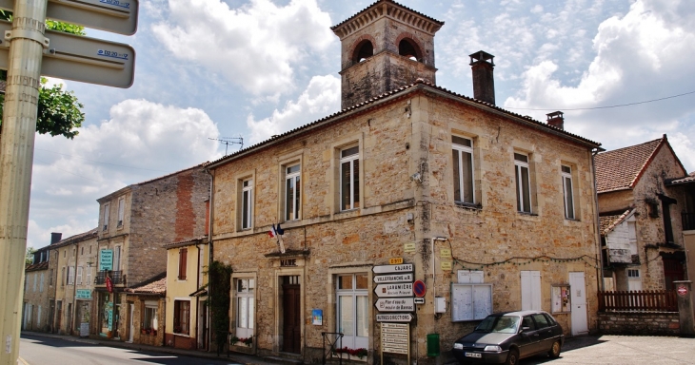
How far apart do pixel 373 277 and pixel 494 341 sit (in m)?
3.49

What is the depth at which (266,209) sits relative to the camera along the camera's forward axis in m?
18.8

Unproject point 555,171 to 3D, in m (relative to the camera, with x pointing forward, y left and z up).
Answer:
(17.53, -6.45, 0.34)

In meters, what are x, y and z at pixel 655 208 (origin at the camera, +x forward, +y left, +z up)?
(23.06, -12.57, -1.07)

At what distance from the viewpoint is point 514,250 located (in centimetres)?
1544

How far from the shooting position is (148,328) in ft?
88.2

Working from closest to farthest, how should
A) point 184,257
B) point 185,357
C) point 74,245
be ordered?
point 185,357 < point 184,257 < point 74,245

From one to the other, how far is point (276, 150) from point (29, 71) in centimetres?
1518

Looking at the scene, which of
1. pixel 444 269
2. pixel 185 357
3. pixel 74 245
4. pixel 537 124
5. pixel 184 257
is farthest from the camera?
pixel 74 245

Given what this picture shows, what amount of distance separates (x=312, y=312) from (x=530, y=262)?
20.7ft

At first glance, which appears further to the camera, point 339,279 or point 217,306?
point 217,306

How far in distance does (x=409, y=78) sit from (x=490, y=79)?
148 inches

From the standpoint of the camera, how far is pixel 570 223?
17.7 meters

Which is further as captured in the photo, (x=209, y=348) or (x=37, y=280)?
(x=37, y=280)

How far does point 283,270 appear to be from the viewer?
57.2ft

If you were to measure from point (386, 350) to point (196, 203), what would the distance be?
22.1 metres

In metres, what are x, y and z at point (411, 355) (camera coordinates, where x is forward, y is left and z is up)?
(12.97, -1.47, -3.97)

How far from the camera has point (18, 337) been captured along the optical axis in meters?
3.27

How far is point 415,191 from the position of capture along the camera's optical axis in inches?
532

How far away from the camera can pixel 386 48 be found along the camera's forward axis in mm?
21094

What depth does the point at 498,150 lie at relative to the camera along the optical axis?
15617mm

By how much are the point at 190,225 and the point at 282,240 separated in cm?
1684

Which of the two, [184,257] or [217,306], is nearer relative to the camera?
[217,306]
